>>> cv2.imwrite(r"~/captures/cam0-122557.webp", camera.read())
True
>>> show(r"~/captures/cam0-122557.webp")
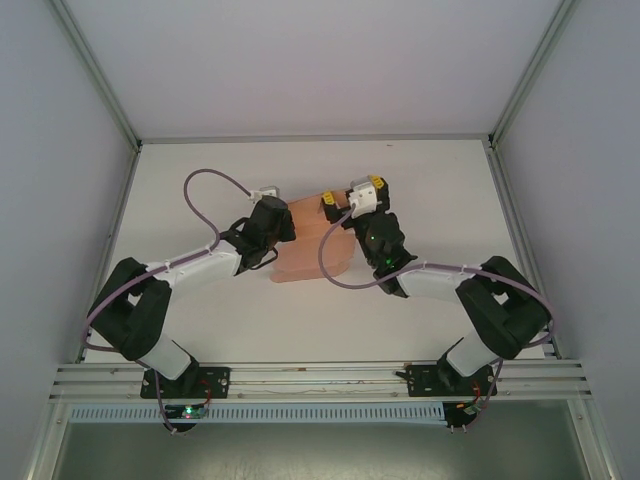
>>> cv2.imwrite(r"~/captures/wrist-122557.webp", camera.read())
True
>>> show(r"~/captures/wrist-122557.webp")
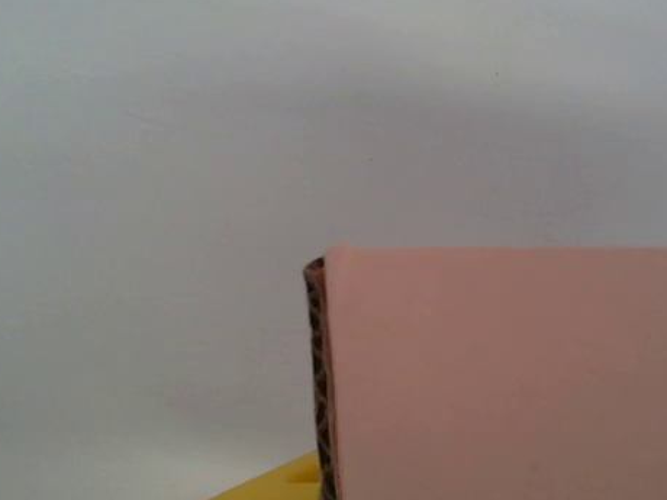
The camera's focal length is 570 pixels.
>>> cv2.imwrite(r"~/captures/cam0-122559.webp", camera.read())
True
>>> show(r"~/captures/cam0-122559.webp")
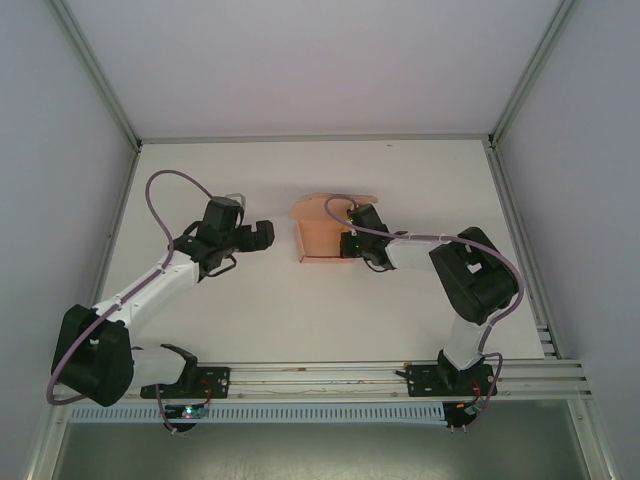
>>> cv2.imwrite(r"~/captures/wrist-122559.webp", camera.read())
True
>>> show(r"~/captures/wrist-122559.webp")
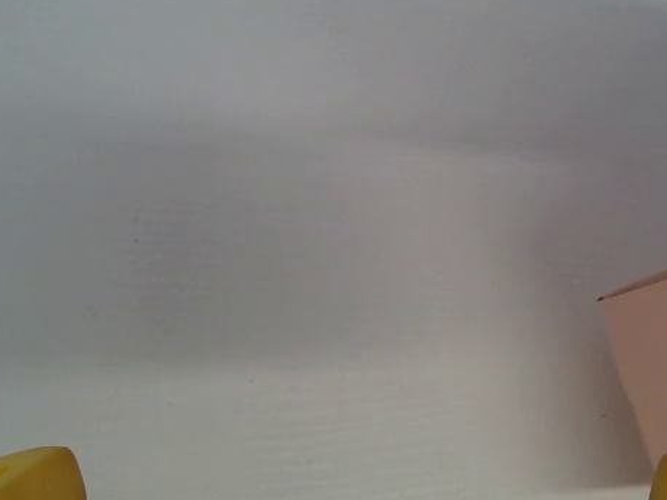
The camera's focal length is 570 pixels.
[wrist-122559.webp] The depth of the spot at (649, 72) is 0.295 m.
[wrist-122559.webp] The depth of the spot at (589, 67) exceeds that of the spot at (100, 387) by 0.090 m.
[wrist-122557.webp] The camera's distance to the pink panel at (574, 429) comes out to 0.051 m.
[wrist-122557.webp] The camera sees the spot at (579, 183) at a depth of 0.280 m.
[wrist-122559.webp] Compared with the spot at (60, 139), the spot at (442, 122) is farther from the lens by 0.039 m.
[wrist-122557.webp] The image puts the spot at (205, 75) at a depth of 0.242 m.
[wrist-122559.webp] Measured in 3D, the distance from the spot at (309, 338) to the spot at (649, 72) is 0.233 m.
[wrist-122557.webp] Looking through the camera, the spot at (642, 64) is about 0.332 m away.
